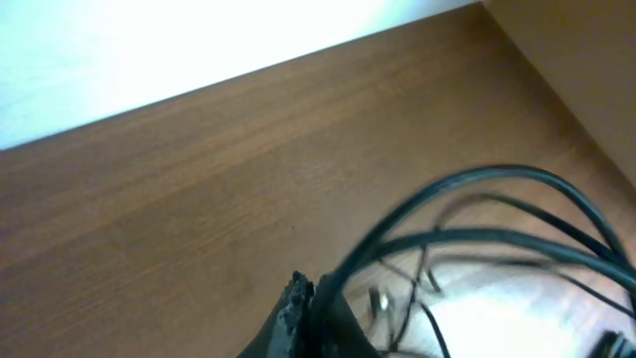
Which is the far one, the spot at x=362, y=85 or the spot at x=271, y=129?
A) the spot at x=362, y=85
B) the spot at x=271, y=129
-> A
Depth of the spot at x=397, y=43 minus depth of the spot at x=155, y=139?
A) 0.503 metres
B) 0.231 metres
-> B
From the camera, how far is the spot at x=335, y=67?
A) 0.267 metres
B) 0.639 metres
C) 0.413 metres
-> B
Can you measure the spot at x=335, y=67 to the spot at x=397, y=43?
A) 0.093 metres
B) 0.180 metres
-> B
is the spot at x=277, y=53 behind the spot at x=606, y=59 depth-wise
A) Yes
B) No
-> B
